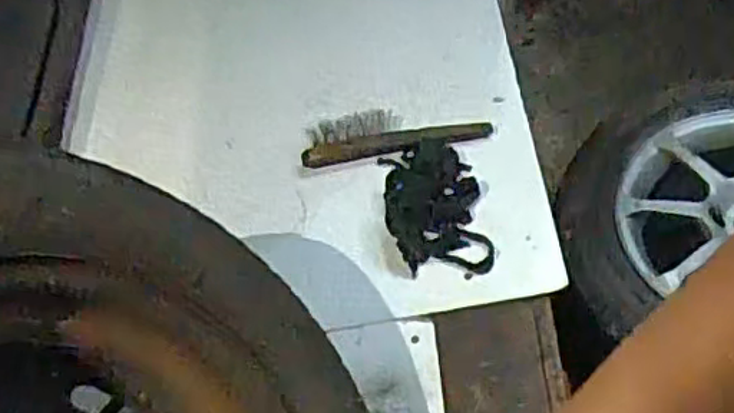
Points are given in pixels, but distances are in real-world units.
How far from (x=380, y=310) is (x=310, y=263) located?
9.2cm

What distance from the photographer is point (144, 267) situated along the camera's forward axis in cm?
61.3

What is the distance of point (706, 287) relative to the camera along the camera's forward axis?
1.328ft

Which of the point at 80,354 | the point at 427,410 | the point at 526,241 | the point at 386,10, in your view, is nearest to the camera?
the point at 80,354

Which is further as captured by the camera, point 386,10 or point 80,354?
point 386,10

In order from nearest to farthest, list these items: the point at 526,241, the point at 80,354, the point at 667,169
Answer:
the point at 80,354, the point at 526,241, the point at 667,169

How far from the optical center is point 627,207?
3.764 ft

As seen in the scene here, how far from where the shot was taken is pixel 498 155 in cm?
87.8

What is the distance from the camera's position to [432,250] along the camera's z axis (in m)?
0.82

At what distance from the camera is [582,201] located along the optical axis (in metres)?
1.26

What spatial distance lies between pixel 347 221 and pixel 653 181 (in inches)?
21.44

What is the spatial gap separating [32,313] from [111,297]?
5.2cm

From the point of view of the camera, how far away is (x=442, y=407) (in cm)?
73.2

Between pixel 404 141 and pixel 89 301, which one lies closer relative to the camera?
pixel 89 301

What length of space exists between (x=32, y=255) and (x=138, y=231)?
72mm

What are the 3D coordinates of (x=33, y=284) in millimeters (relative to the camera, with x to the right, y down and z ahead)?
(-222, 52, 571)

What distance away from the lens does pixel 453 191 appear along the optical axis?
2.787 ft

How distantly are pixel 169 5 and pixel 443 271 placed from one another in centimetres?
55.5

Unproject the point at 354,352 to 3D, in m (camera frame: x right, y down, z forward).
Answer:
(-0.011, 0.137, 0.779)

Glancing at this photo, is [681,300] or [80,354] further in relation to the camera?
[80,354]

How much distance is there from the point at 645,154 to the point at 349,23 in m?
0.50

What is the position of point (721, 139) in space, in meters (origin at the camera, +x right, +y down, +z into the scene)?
(0.534, -0.101, 1.198)

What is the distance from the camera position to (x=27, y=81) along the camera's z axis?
942mm
